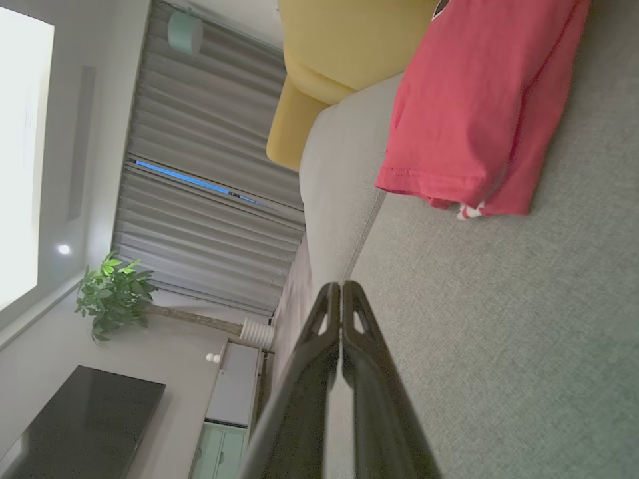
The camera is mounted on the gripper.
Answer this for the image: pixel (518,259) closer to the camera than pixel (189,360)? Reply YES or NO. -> YES
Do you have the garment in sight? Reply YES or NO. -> YES
